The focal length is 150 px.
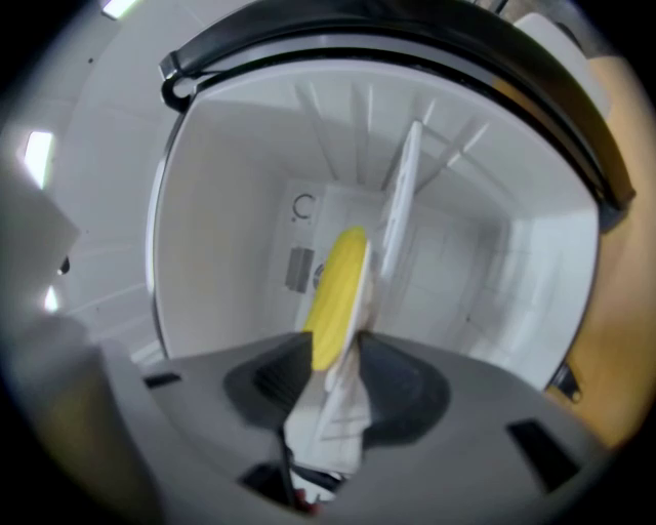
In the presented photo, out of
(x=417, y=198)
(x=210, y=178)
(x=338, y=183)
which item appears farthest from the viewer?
(x=338, y=183)

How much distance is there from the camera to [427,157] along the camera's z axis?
0.109m

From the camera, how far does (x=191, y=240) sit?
12.7 cm

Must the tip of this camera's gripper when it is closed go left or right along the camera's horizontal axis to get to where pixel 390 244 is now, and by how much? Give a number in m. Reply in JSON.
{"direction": "right", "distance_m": 0.051}

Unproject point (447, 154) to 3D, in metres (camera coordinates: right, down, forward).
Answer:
(0.097, -0.086, 0.094)

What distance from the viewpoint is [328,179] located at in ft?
0.785

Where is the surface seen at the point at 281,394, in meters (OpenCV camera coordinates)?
(-0.026, 0.072, 0.065)

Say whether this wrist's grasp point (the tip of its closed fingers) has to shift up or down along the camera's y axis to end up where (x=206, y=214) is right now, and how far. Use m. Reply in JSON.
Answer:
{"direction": "up", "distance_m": 0.101}

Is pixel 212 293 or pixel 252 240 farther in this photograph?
pixel 252 240

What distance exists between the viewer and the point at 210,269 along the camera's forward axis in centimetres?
16.1

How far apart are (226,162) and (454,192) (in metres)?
0.265

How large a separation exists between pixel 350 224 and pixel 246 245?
17.0 cm

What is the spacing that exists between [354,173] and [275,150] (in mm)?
109

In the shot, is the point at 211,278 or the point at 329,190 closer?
the point at 211,278

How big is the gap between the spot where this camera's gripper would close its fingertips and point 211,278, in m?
0.156

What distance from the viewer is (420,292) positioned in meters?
0.242

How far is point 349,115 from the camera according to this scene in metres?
0.091

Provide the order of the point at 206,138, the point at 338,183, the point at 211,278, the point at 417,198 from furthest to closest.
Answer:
the point at 338,183
the point at 417,198
the point at 211,278
the point at 206,138

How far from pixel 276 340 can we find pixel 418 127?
16.8 cm

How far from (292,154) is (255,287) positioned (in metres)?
0.227

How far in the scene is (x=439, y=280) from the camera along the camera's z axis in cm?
23.2

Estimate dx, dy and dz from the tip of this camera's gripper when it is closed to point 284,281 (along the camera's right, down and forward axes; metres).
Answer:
(-0.081, -0.009, 0.184)

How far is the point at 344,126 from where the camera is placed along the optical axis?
105 millimetres

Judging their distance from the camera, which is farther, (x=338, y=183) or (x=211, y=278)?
(x=338, y=183)

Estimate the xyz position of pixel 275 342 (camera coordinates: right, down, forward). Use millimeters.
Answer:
(-33, 50, 82)

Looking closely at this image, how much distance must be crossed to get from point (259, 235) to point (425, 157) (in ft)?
0.810

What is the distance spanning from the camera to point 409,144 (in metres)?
0.103
